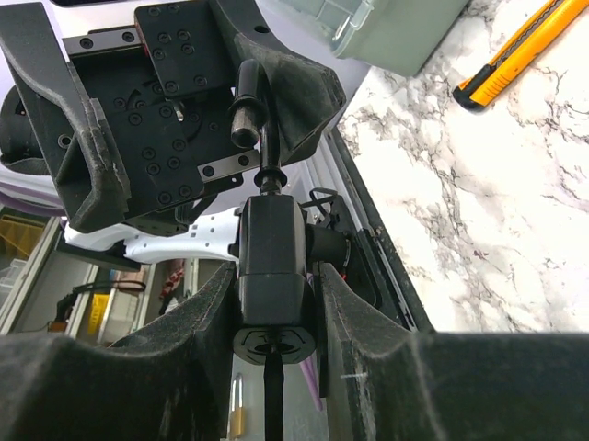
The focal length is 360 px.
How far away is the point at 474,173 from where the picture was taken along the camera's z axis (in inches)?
12.84

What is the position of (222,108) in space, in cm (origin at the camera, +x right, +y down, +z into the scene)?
(-4.1, -6.2, 19.6)

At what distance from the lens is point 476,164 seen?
32.6cm

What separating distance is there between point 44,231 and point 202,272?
105.1 cm

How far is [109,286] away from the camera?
7.061ft

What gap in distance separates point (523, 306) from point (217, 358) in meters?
0.25

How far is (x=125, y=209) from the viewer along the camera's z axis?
14.6 cm

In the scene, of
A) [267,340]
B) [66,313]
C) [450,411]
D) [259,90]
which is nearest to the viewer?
[450,411]

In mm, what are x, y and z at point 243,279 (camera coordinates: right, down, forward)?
(-16, 17, 109)

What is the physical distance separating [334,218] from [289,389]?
0.26 m

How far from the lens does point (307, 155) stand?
0.18 m

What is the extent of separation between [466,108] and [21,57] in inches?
13.32

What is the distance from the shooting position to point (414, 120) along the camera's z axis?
423 mm

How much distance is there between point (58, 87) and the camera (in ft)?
0.41

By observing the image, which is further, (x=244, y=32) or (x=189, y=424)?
(x=244, y=32)

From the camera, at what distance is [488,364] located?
0.03m

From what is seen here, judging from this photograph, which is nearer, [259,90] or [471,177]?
[259,90]

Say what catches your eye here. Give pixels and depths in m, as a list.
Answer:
- black padlock (271, 239): 0.117 m
